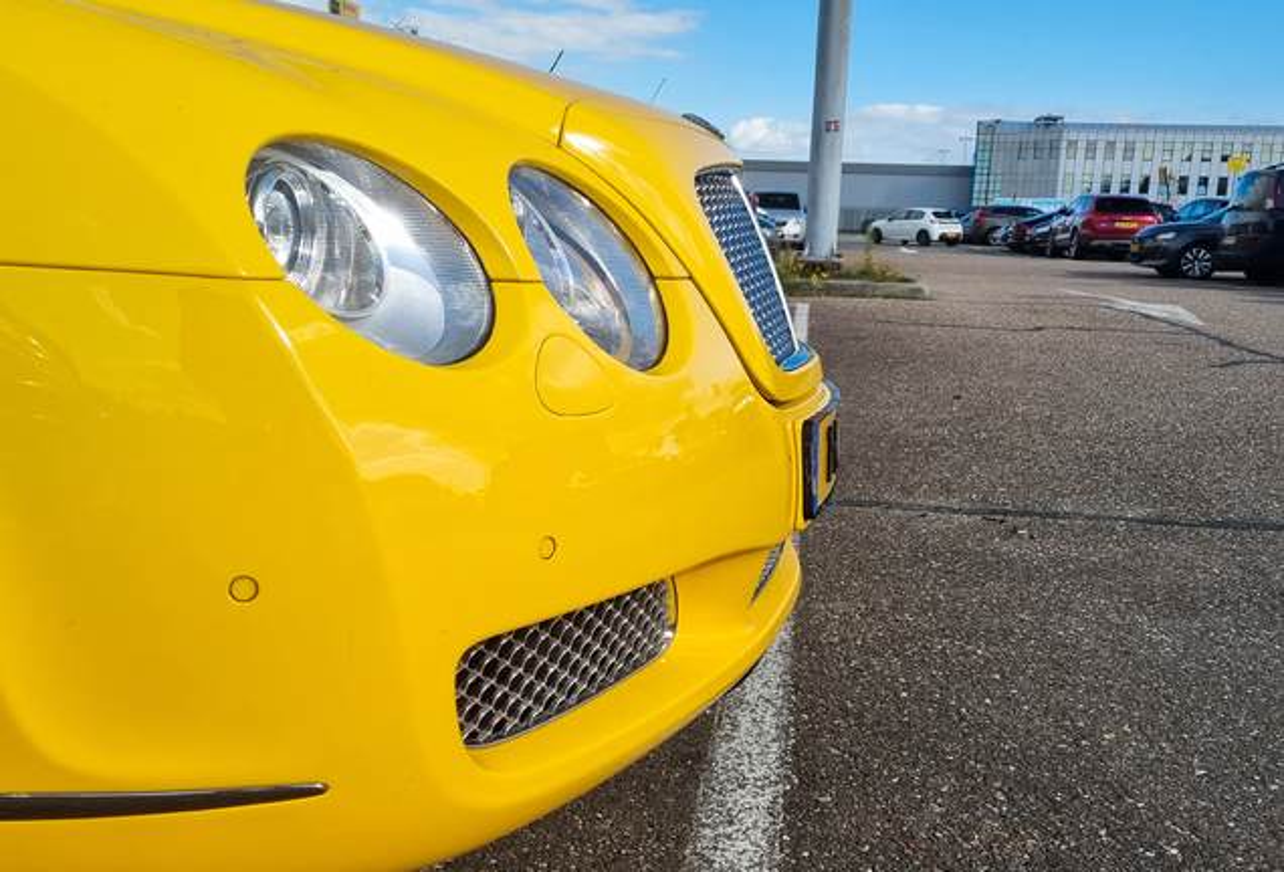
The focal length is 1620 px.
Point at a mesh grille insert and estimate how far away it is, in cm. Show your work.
Pixel: (558, 663)
Opposite edges: (459, 713), (671, 606)
Size in the image = sqrt((671 - 459)**2 + (713 - 606)**2) = 237 px
True size ~ 22.8 cm
Depth = focal length * true size / size in the image = 1620 * 22.8 / 237 = 155.8 cm
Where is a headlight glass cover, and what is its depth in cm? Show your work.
Pixel: (370, 251)
Opposite edges: (255, 156), (483, 342)
Size in the image = sqrt((483 - 255)**2 + (342 - 156)**2) = 294 px
True size ~ 27.7 cm
Depth = focal length * true size / size in the image = 1620 * 27.7 / 294 = 152.6 cm
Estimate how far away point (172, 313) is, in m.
1.466
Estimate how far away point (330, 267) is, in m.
1.519
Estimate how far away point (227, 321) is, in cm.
146.9
